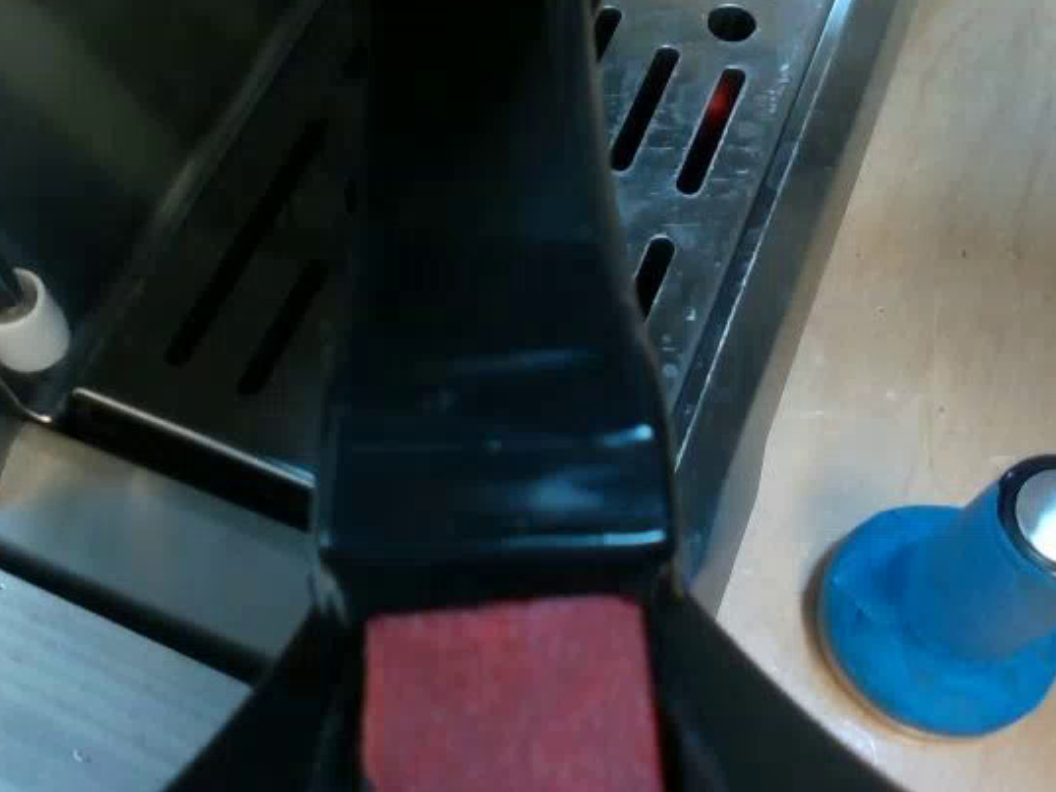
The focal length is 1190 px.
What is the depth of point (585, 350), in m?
0.086
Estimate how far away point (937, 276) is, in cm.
31.2
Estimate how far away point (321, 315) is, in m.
0.239
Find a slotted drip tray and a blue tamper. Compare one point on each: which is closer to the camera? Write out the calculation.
Slotted drip tray: at (742, 99), depth ≈ 26.5 cm
Blue tamper: at (948, 620), depth ≈ 23.5 cm
Comparison: 23.5 < 26.5
Answer: blue tamper
